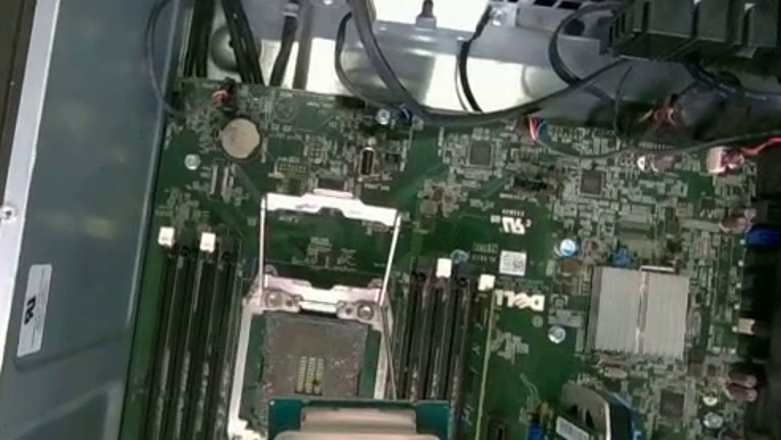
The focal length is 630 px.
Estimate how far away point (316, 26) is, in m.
0.344
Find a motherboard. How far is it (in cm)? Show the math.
Pixel: (526, 277)
Edge pixels: (142, 293), (737, 354)
Apparent size = √((737 − 142)² + (354 − 293)²) = 598 px
Physical size ≈ 30.2 cm
Distance from the camera = focal length × physical size / apparent size = 630 × 30.2 / 598 = 31.8 cm
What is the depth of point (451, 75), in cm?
34.0
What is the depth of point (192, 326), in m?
0.316
